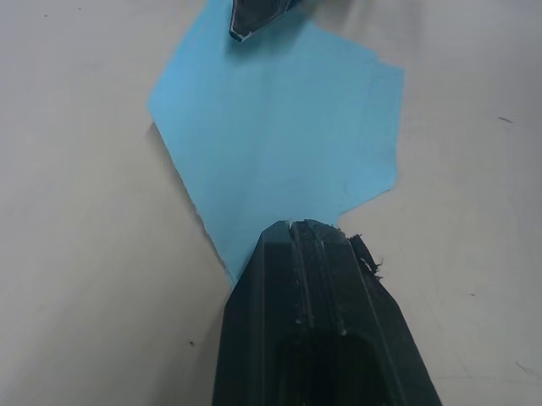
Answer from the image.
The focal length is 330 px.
Quick sanity check: the surface at x=249, y=18 more than 7 centimeters out from the camera? Answer: yes
I want to know how far the surface at x=329, y=206 is from the surface at x=92, y=205. Answer: 7.1 centimeters
I'd like the distance from the camera to the surface at x=289, y=48. Answer: 12.5 centimeters
